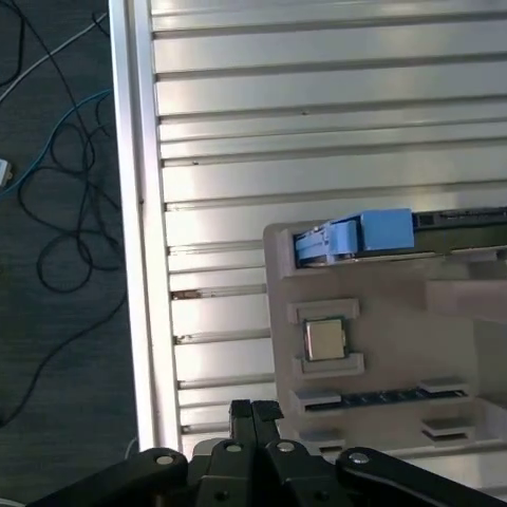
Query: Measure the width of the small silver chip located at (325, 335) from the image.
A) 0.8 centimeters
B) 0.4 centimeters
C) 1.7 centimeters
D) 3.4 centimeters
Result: D
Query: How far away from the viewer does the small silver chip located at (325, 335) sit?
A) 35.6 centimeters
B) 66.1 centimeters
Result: A
